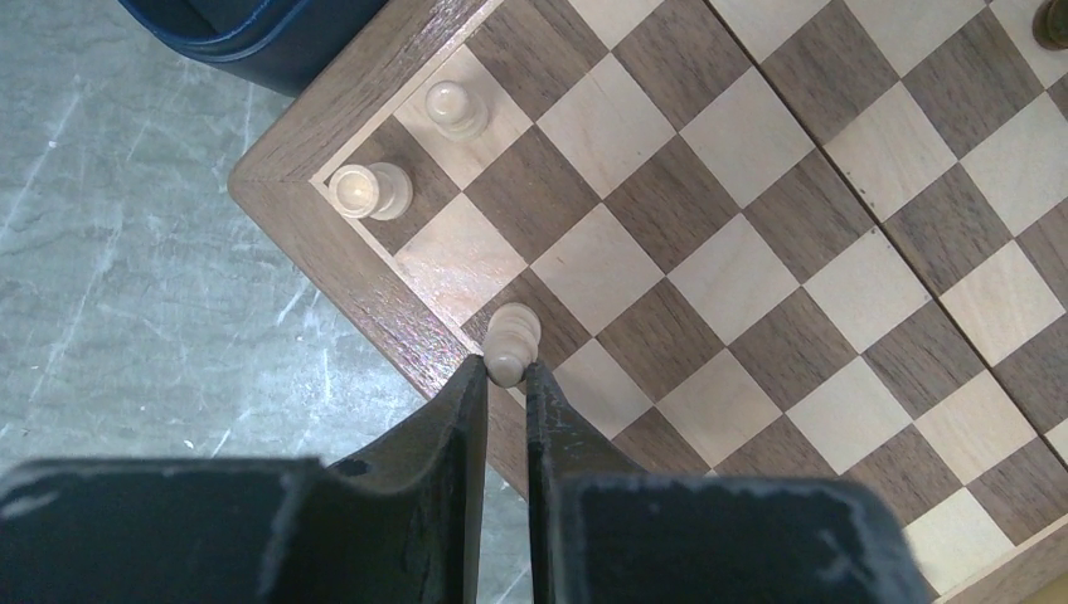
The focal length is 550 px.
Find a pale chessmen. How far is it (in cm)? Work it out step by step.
Position in the image: (368, 188)
Opposite edges: (370, 165), (370, 217)
Apparent size = 217 - 165 = 52 px
Physical size ~ 1.3 cm
Distance = focal length * physical size / apparent size = 550 * 1.3 / 52 = 13.8 cm
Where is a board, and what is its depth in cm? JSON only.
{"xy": [755, 189], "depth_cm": 16.3}
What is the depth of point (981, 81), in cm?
15.6
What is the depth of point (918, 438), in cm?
17.8
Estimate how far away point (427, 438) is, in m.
0.090
